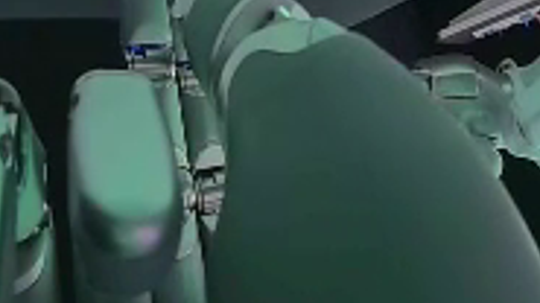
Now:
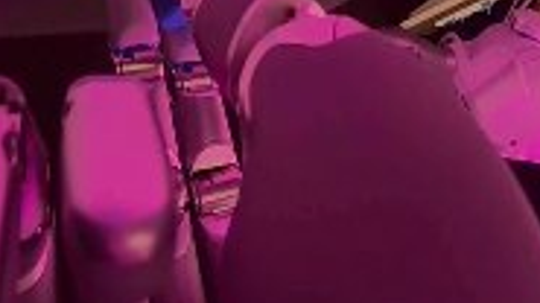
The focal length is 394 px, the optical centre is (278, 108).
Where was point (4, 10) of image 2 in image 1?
out of view
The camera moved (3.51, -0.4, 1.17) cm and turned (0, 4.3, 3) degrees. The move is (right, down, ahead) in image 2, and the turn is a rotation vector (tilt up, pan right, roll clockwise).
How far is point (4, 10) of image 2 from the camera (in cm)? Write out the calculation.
Same point in image 1: out of view, so can't triangulate
Depth by eye ≈ 26.5 cm
